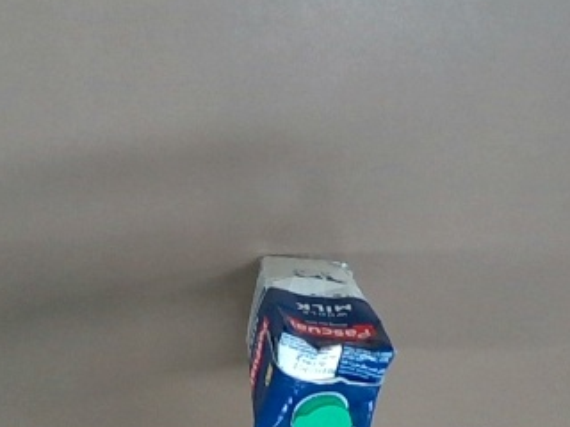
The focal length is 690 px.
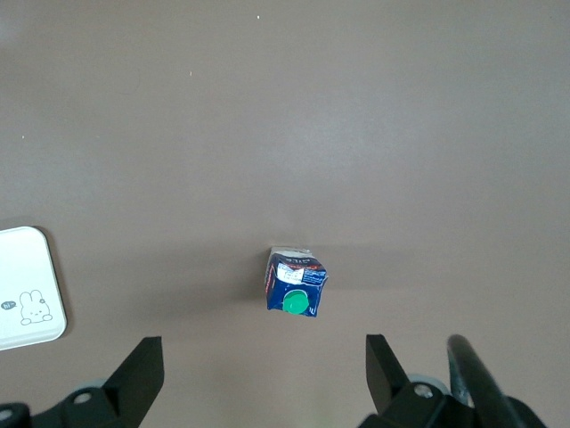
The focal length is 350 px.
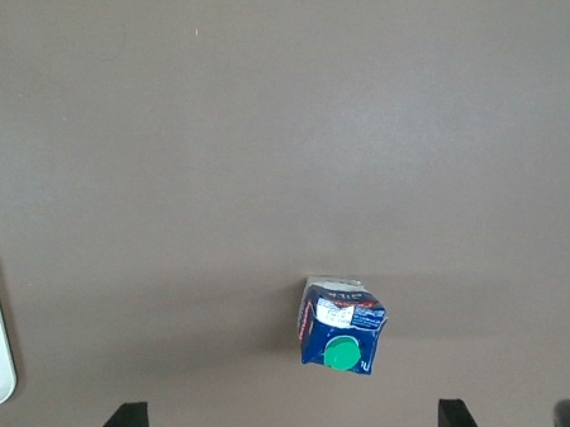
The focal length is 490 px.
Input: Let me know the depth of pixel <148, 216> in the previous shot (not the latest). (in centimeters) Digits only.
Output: 63.9
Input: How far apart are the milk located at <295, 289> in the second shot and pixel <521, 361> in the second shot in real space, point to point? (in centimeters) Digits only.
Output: 54.5
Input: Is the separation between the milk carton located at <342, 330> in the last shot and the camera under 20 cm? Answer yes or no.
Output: No
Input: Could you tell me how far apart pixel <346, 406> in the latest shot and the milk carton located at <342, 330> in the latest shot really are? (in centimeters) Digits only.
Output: 26.3
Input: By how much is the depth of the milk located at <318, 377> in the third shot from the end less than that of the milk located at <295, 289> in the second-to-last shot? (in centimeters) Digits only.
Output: 6.8
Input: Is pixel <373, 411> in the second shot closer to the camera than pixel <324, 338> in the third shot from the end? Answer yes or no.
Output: No
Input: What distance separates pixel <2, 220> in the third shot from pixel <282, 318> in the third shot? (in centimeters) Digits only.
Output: 39.0
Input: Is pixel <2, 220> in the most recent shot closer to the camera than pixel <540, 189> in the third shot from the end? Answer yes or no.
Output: No
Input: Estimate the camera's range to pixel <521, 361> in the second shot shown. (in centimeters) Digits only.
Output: 67.7
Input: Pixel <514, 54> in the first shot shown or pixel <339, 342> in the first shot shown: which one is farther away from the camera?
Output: pixel <514, 54> in the first shot shown
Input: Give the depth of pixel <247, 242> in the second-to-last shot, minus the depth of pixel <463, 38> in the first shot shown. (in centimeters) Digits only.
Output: 11.0
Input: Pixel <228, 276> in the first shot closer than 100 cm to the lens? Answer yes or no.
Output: Yes
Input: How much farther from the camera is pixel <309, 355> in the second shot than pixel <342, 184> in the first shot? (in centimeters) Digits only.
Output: 10.7
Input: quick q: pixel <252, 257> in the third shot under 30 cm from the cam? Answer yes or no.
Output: No
